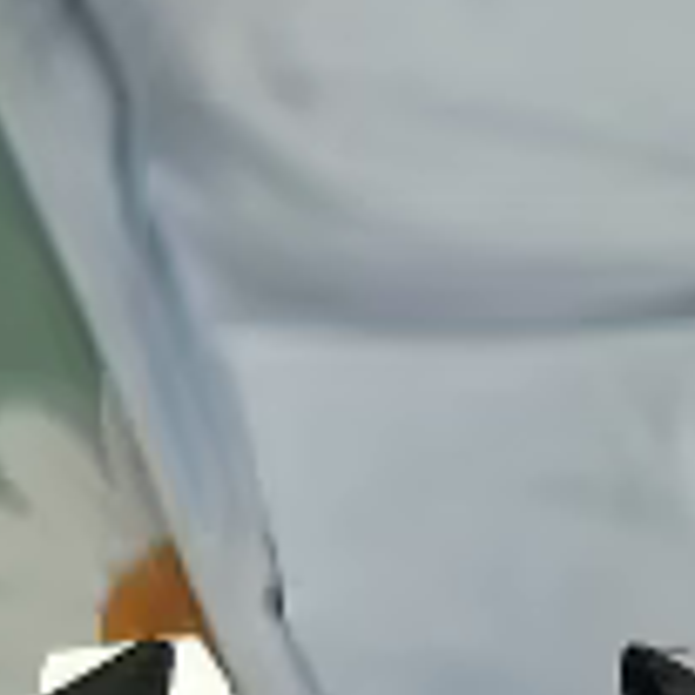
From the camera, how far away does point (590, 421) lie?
0.33m

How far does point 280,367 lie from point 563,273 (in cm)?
6.4

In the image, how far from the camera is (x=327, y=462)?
11.51 inches

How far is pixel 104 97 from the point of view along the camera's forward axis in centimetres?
24.7

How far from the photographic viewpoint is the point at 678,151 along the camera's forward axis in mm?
318

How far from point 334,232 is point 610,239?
65 mm

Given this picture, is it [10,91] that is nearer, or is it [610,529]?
[10,91]

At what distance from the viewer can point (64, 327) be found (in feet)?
0.83

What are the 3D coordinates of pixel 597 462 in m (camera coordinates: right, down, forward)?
(0.052, 0.024, 0.332)

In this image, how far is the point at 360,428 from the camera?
0.29 m

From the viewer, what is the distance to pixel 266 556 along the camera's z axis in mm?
286

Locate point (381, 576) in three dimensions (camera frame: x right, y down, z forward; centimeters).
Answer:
(0.6, 4.4, 30.8)

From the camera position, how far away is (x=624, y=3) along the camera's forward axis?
0.981 feet

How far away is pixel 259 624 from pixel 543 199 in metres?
0.09

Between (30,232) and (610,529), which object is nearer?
(30,232)

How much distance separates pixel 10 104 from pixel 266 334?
6.0 centimetres

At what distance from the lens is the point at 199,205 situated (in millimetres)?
262

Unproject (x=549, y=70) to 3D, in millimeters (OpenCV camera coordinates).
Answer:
(36, -50, 294)

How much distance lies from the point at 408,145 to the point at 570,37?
0.126 ft

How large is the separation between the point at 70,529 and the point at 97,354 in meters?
0.03
